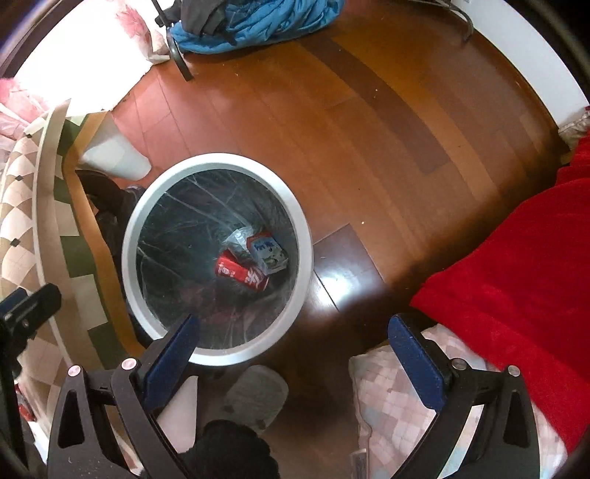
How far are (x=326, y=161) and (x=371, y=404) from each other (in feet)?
1.541

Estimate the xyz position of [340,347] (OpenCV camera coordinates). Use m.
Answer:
(0.104, 0.209, 0.459)

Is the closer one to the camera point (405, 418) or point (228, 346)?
point (405, 418)

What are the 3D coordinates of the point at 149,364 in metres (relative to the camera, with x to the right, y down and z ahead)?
(-0.051, 0.041, 0.063)

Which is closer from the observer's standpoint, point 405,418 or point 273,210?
point 405,418

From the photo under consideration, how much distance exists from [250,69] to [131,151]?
419 millimetres

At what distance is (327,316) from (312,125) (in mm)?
445

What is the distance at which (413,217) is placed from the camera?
0.464 meters

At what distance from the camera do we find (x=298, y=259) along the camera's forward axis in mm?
225

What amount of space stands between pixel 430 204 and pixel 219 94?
2.098 ft

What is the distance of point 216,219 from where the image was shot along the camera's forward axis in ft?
1.269

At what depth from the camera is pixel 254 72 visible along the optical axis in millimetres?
523

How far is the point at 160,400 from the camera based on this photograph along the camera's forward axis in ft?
0.199

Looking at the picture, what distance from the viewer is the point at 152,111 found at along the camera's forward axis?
0.548 meters

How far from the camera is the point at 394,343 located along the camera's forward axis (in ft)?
0.322

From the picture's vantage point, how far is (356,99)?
492mm

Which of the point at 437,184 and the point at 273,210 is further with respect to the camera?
the point at 437,184
